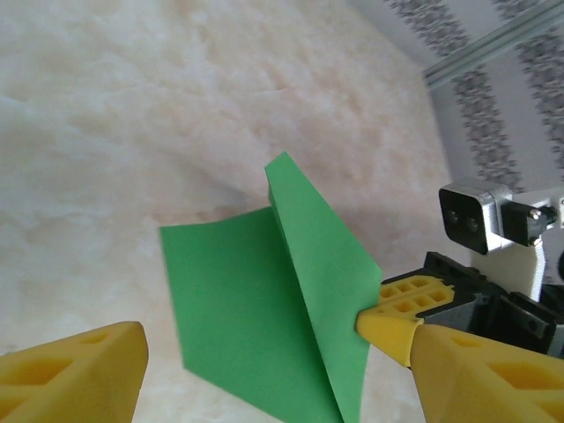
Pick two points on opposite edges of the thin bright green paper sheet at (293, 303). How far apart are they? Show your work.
True size ≈ 14.2 cm
Edge pixels: (187, 368), (369, 257)
Size in pixels = √((369 − 187)² + (368 − 257)²) = 213 px
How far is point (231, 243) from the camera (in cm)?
28.2
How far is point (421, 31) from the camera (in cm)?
71.8
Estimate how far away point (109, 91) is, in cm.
24.8
